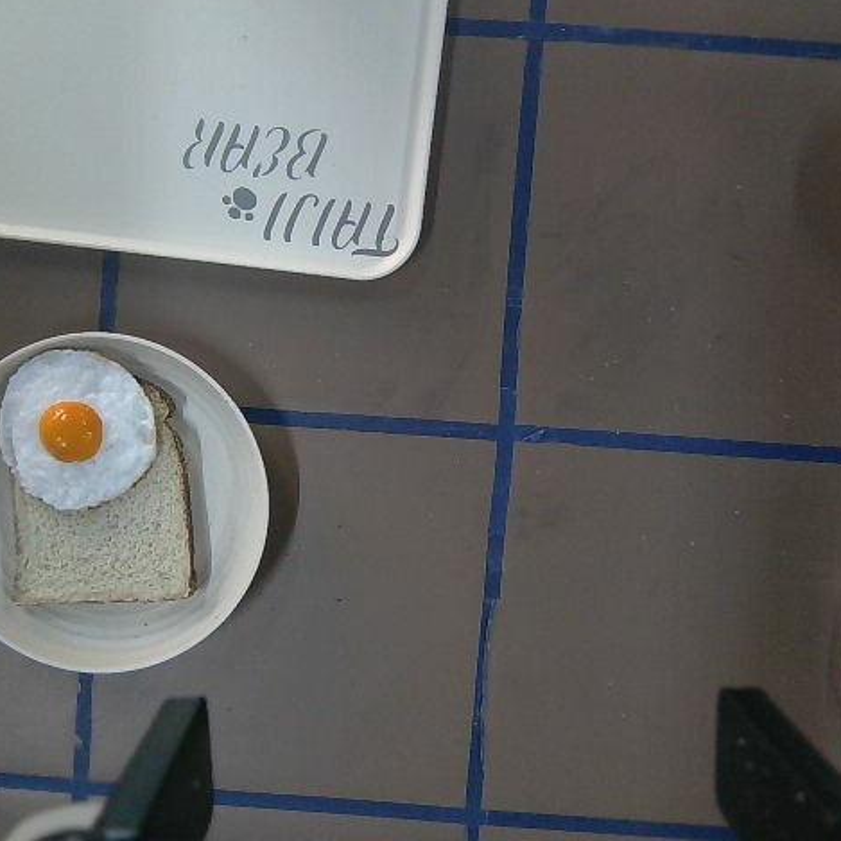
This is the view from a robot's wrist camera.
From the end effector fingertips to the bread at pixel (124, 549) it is 37 centimetres.
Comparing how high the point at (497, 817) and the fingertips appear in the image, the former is lower.
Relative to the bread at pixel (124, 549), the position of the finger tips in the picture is lower.
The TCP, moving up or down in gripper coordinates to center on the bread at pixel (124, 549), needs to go 6 centimetres down.
